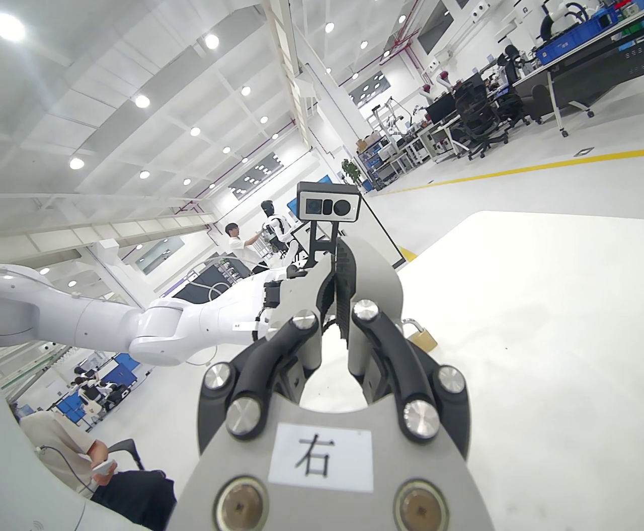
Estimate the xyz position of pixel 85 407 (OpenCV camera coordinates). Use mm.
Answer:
(-4979, 3263, 4449)

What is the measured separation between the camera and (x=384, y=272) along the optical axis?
114mm

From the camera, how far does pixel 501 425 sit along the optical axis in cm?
21.2

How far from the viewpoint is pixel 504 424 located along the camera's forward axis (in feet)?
0.692

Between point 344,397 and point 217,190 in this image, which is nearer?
point 344,397

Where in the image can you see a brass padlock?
(421,338)

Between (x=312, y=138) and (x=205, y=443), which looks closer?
(x=205, y=443)

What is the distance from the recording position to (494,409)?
22.8 centimetres

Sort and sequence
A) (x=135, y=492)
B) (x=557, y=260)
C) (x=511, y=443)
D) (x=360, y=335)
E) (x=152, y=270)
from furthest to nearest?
(x=152, y=270) → (x=135, y=492) → (x=557, y=260) → (x=511, y=443) → (x=360, y=335)

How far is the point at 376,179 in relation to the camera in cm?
631.8

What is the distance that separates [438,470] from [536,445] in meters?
0.225

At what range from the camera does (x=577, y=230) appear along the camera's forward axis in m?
0.333

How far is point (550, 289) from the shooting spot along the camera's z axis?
29.1 centimetres

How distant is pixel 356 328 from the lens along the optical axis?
0.320 feet

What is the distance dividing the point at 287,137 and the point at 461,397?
731.7cm

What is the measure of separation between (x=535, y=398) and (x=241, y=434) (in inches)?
11.09

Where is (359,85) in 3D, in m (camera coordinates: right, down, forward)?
(0.969, -4.406, 6.261)

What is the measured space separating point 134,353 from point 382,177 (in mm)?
6525
